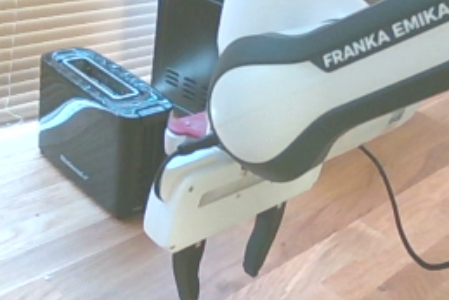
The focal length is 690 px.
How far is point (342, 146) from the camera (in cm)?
46.3
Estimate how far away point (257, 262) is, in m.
0.71
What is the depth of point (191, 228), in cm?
58.8
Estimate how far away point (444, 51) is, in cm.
37.2
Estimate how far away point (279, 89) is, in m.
0.43
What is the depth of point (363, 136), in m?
0.48
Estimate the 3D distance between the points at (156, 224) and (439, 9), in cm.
31.5
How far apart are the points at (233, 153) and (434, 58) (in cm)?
15.3
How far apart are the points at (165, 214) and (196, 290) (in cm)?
11.9
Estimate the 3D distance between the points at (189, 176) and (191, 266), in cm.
11.0
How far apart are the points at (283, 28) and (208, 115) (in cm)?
11.1
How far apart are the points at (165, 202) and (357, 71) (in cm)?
23.6
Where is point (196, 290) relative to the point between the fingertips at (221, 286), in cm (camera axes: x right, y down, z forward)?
-1.9, -1.0, -4.9
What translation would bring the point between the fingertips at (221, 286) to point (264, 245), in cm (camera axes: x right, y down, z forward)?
4.4, -4.1, 0.4
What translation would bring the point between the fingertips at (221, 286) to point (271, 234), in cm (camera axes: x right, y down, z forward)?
5.1, -5.1, 0.5
